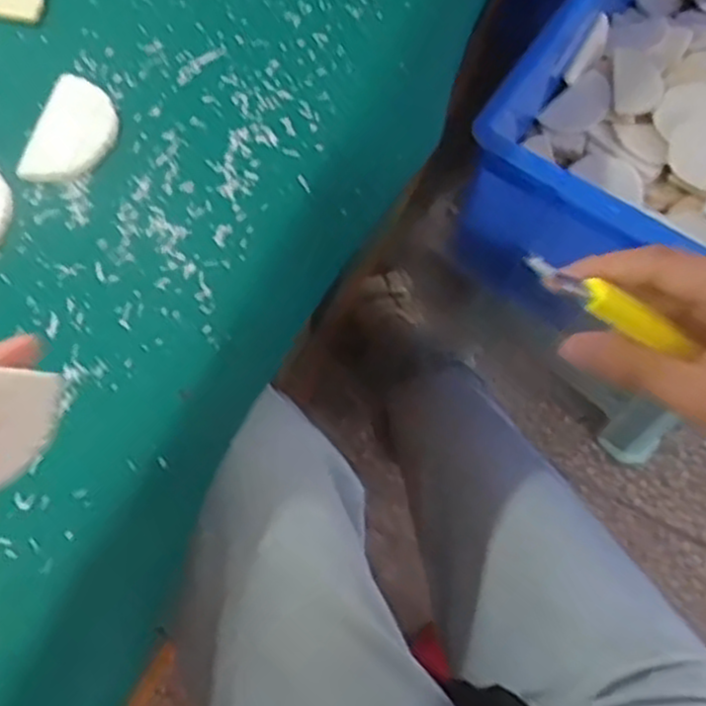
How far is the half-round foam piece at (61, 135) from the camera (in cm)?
44.5
